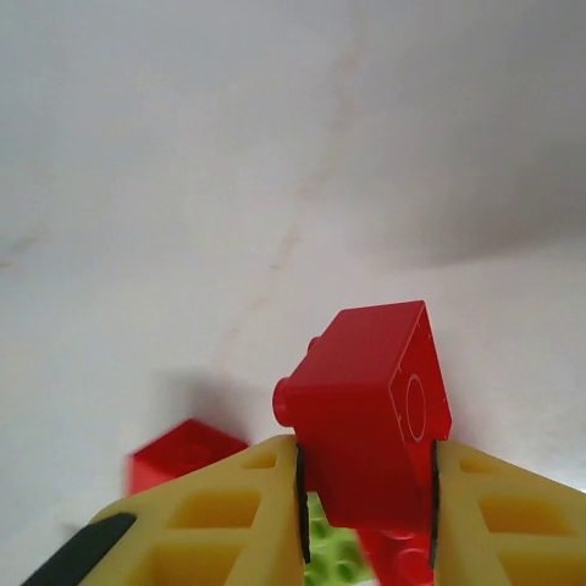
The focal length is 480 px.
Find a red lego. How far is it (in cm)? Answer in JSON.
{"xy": [365, 403], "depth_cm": 7.6}
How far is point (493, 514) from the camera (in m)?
0.071
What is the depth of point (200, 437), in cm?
18.5
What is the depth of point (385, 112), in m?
0.141
